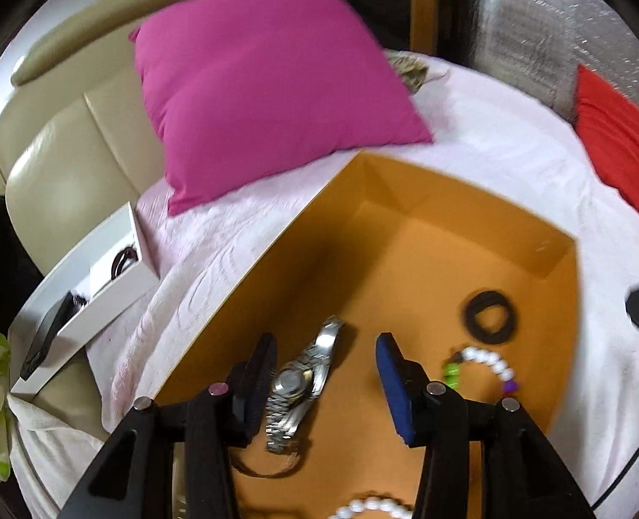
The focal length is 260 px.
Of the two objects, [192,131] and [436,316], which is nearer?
[436,316]

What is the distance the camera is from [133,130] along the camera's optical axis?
274mm

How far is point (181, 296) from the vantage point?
0.220m

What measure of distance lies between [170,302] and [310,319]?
0.135 metres

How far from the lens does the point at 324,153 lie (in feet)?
1.020

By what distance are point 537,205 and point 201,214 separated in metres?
0.419

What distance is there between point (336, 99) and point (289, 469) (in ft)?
1.190

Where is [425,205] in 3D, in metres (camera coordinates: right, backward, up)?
(0.092, -0.212, 0.048)

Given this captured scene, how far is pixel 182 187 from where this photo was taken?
0.273m

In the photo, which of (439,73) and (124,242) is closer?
(124,242)

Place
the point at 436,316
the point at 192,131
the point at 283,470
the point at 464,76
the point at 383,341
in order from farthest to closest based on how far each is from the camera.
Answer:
the point at 464,76, the point at 192,131, the point at 436,316, the point at 283,470, the point at 383,341

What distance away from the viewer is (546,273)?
0.539 ft

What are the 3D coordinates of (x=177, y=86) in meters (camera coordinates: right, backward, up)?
(-0.163, -0.219, 0.201)

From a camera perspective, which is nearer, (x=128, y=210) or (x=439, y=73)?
(x=128, y=210)

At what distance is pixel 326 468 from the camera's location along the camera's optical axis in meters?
0.127

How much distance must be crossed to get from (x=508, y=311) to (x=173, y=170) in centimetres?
36.2

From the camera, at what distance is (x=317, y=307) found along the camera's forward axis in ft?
0.638

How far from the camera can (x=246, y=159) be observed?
27.5 cm

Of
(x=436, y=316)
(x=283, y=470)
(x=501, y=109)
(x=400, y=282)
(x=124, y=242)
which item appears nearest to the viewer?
(x=283, y=470)

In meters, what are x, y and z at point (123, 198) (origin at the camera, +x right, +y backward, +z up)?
(-0.281, -0.292, 0.092)

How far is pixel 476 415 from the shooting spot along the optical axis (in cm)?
5.9

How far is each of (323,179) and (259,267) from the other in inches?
7.00

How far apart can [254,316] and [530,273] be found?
235 millimetres
